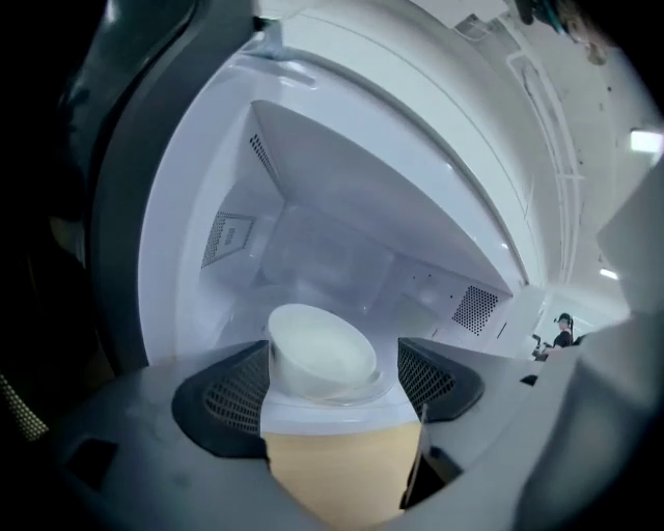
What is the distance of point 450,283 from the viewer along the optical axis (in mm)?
222

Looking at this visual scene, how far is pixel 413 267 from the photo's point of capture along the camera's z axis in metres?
0.309

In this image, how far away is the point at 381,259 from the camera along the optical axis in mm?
363

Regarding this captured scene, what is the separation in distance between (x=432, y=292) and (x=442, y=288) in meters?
0.021

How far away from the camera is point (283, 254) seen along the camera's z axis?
32.1 centimetres

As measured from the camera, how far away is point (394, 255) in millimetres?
361

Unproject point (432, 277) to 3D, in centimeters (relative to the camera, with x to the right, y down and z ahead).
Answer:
(18.0, 2.5, 26.1)

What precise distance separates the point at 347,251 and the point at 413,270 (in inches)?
5.82

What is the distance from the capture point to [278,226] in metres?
0.308

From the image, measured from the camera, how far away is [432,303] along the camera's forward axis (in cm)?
23.9

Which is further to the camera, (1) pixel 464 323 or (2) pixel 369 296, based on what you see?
(2) pixel 369 296

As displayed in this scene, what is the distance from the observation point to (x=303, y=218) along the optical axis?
0.315m

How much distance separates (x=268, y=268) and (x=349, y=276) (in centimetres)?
18.0

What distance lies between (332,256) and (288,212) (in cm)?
13.2

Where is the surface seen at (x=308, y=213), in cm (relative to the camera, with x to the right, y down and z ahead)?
(-5.3, -10.6, 31.4)

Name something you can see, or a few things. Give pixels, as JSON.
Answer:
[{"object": "white bowl", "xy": [323, 354]}]
